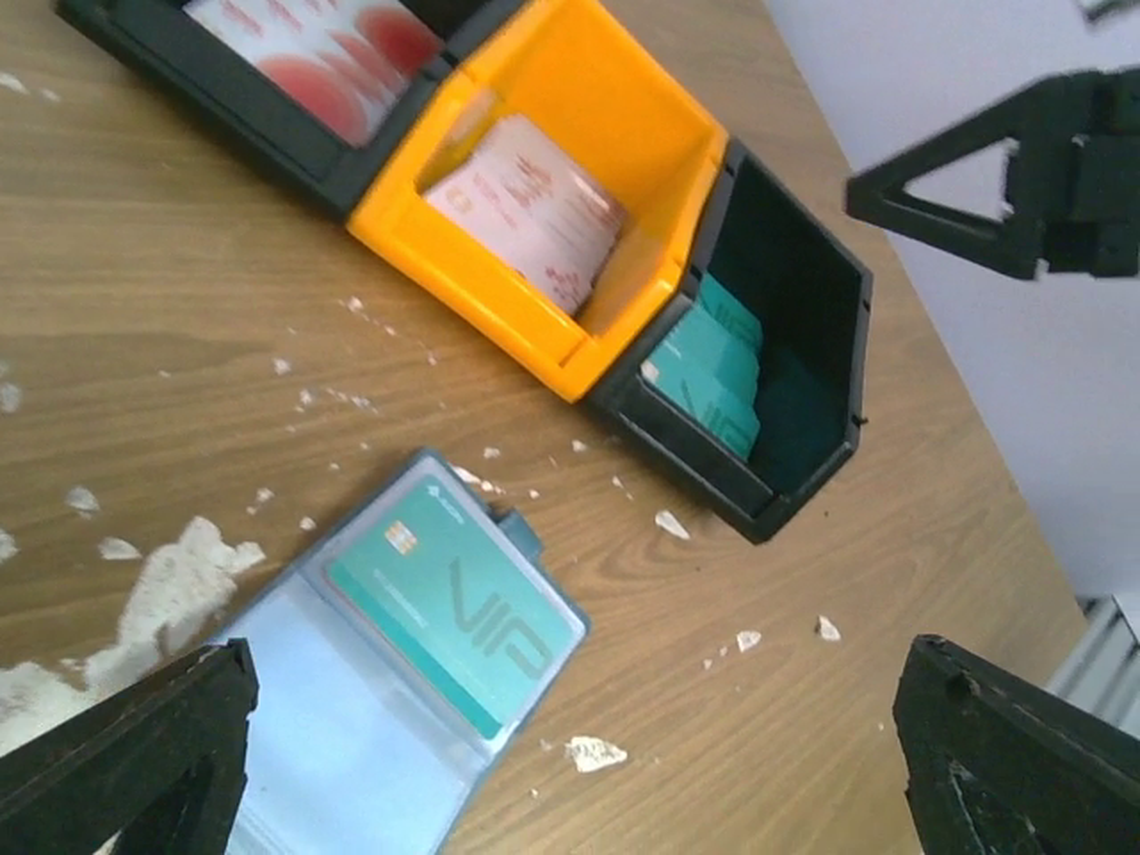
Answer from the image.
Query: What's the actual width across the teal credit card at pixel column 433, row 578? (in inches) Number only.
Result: 2.3
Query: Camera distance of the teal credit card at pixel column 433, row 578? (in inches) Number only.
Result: 10.0
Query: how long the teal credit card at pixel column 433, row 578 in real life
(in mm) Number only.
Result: 88
